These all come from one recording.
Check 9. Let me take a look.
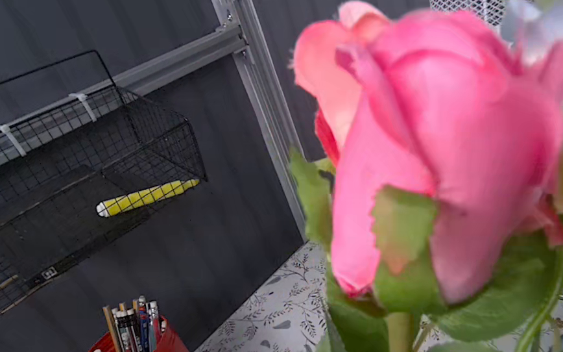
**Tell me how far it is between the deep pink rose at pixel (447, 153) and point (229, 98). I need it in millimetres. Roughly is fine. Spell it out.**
seven hundred fifty-seven millimetres

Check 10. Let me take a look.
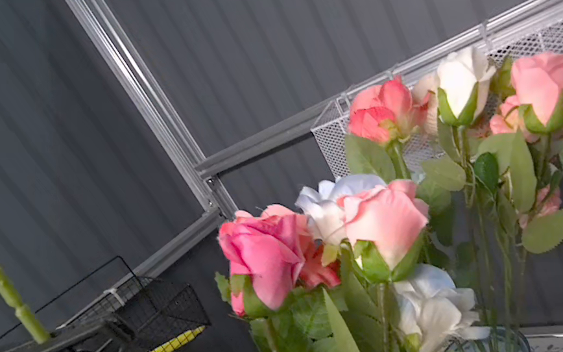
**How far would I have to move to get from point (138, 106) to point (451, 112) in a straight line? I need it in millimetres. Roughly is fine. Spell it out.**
seven hundred thirty-eight millimetres

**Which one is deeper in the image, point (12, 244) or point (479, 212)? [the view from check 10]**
point (12, 244)

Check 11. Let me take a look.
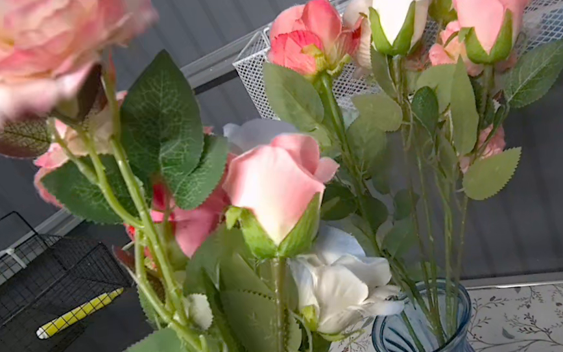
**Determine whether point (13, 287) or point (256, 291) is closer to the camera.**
point (256, 291)

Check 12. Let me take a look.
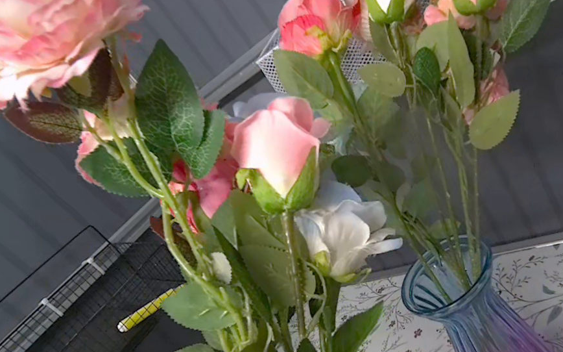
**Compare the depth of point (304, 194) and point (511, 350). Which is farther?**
point (511, 350)

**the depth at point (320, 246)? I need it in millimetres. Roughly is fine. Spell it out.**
two hundred sixty-seven millimetres

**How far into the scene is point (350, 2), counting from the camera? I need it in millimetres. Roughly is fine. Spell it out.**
four hundred thirty-six millimetres

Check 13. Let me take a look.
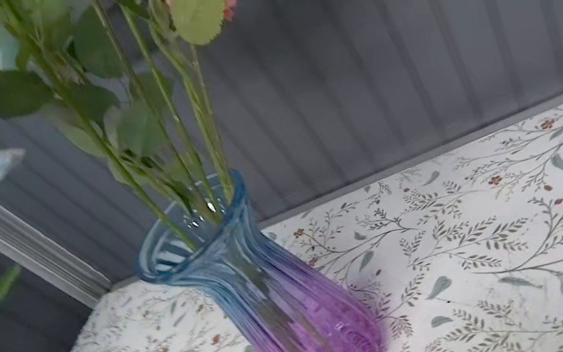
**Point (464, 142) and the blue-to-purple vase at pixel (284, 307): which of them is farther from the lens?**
point (464, 142)

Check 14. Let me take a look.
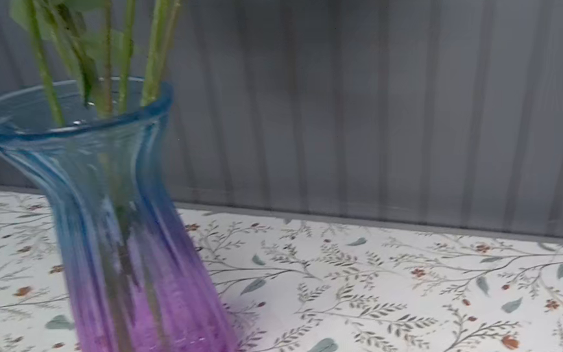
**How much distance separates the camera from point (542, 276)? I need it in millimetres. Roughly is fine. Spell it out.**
four hundred nineteen millimetres

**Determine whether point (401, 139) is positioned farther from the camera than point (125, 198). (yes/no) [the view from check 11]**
yes

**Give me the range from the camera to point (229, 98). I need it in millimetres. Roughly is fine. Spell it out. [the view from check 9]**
eight hundred seventeen millimetres

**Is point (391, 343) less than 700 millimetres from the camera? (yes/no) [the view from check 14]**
yes

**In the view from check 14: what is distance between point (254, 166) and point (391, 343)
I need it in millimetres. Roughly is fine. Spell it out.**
three hundred thirty-four millimetres

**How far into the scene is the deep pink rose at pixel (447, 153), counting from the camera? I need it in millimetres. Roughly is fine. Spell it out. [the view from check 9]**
seventy-seven millimetres

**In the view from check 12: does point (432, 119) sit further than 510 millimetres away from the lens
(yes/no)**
no

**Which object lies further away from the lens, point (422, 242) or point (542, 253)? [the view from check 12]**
point (542, 253)

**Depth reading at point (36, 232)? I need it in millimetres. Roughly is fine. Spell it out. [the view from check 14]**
six hundred thirty-seven millimetres

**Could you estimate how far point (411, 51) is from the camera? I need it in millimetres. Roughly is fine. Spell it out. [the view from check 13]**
five hundred forty-seven millimetres

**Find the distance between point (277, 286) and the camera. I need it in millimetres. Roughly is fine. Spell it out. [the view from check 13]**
three hundred fifty-six millimetres

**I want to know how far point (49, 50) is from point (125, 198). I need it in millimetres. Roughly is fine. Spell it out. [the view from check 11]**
sixty-four millimetres

